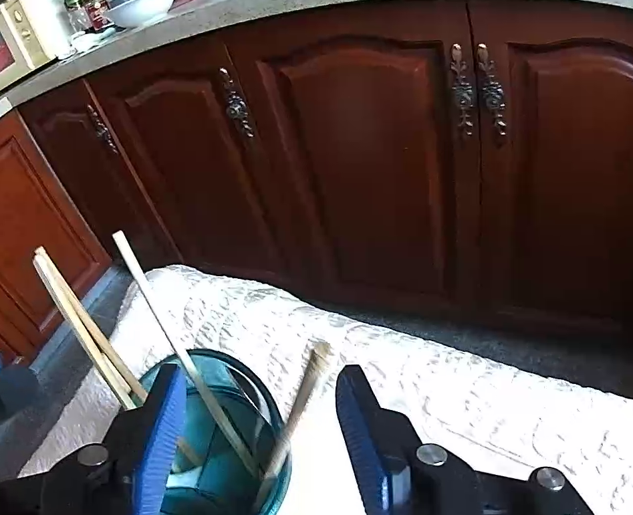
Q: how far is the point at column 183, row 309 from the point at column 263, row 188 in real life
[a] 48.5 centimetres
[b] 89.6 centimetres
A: [a] 48.5 centimetres
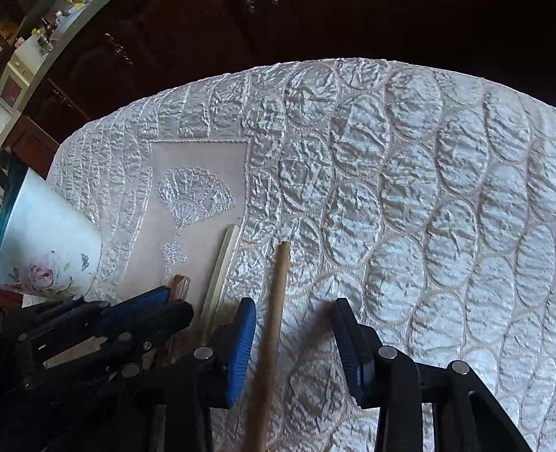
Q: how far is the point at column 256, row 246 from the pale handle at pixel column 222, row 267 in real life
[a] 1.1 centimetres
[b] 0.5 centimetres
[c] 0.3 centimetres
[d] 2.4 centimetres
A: [d] 2.4 centimetres
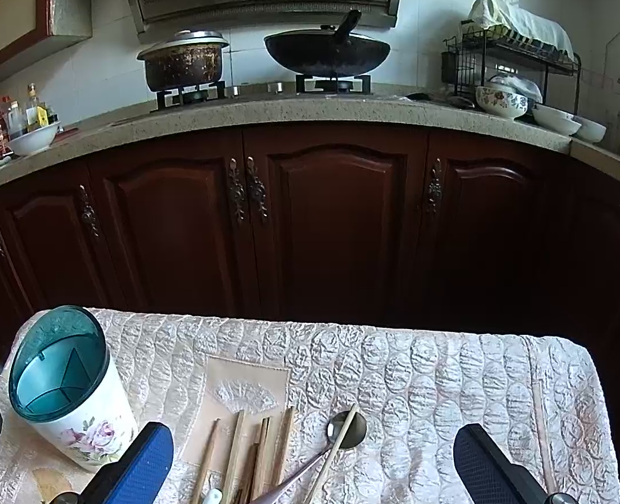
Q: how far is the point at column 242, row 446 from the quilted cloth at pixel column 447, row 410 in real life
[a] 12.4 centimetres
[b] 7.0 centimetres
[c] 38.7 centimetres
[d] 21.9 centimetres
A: [d] 21.9 centimetres
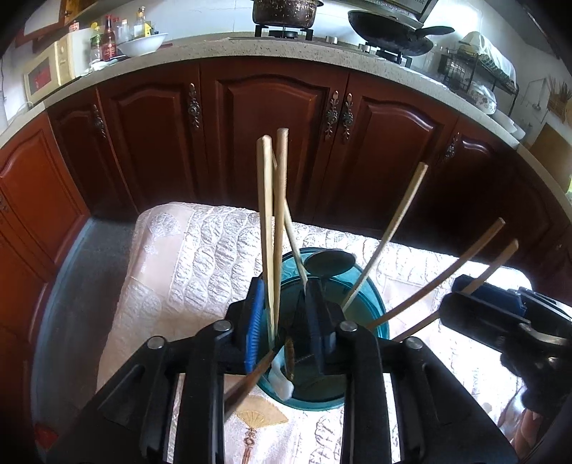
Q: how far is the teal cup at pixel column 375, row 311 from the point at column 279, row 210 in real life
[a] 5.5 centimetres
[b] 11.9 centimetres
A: [b] 11.9 centimetres
